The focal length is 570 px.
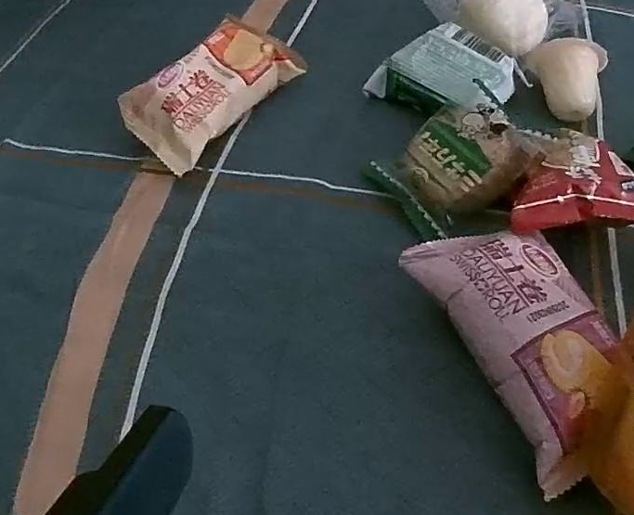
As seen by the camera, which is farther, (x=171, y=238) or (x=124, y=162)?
(x=124, y=162)

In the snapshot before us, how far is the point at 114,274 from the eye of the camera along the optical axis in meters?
0.255

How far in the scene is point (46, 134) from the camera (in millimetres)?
324

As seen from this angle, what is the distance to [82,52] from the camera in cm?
37.6

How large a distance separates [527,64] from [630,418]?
0.215 m

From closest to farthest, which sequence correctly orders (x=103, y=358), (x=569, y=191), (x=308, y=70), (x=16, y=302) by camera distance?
1. (x=569, y=191)
2. (x=103, y=358)
3. (x=16, y=302)
4. (x=308, y=70)

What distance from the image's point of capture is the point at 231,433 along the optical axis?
0.206 meters

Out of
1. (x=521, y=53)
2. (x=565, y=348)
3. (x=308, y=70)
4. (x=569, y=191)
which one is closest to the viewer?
(x=565, y=348)

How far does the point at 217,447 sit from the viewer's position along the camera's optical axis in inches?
8.01

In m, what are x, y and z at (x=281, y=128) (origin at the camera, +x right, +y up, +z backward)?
(-0.020, 0.069, -0.302)

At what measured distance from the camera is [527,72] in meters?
0.294

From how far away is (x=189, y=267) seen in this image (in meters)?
0.253

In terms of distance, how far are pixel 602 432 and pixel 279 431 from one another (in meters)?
0.114

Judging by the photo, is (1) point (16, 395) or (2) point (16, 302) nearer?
(1) point (16, 395)

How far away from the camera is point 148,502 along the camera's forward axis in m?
0.090

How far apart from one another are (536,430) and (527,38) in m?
0.239

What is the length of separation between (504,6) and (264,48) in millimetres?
144

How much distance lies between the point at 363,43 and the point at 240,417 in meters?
0.245

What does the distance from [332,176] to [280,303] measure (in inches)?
2.94

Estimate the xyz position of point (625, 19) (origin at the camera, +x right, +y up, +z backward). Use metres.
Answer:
(0.222, 0.180, -0.353)

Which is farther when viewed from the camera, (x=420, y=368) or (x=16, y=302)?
(x=16, y=302)

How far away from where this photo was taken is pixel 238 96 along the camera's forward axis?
29.1 cm

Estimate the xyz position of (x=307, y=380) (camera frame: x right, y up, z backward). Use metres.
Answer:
(-0.004, -0.047, -0.216)
